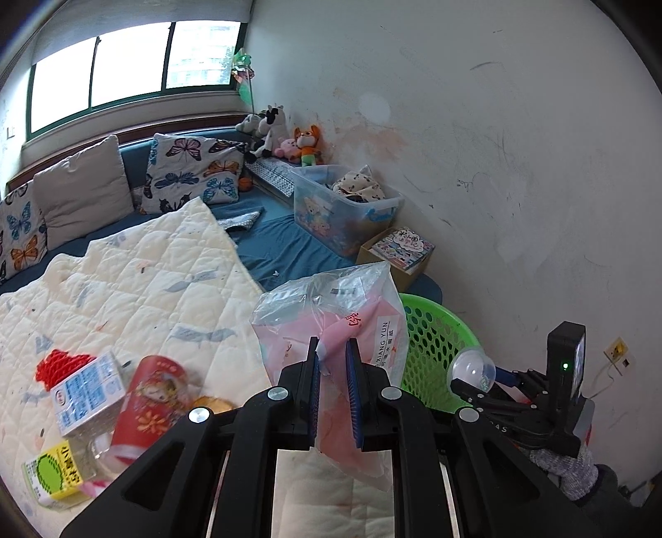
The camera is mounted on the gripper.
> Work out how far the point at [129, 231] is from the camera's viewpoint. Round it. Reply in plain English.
From the lens, the point at [129, 231] is about 39cm away.
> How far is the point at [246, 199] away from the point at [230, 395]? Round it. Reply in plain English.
In the real scene, the point at [246, 199] and the point at [230, 395] are separated by 125cm, point to point.
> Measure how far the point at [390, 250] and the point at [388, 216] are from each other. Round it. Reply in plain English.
A string stretched from the point at [390, 250] to the point at [388, 216] would measure 15cm.
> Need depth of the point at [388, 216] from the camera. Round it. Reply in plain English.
Seen from the camera, the point at [388, 216] lies at a depth of 98cm.
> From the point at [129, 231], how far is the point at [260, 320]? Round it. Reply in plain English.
The point at [260, 320] lies at a distance from the point at [129, 231] of about 45cm.
